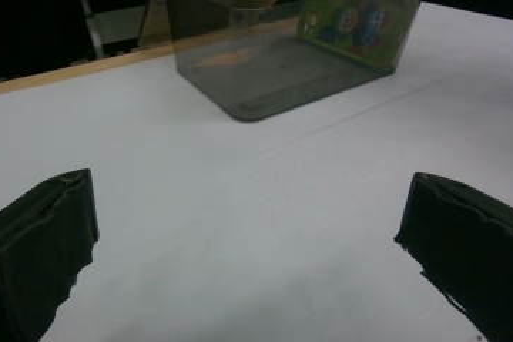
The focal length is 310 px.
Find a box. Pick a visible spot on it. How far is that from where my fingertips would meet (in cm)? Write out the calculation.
Where the fingertips would meet: at (245, 191), depth ≈ 11.4 cm
Box: at (268, 59), depth ≈ 25.9 cm
Ahead = object depth − fingertip depth = 25.9 − 11.4 = 14.5 cm
Right of the fingertips ≈ 3.2 cm
Down from the fingertips ≈ -10.2 cm
Distance = √(ahead² + right² + down²) = √(14.5² + 3.2² + (-10.2)²) = 18.0 cm
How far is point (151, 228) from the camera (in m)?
0.204
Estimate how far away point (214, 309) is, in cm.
16.1
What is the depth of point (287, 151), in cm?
25.9
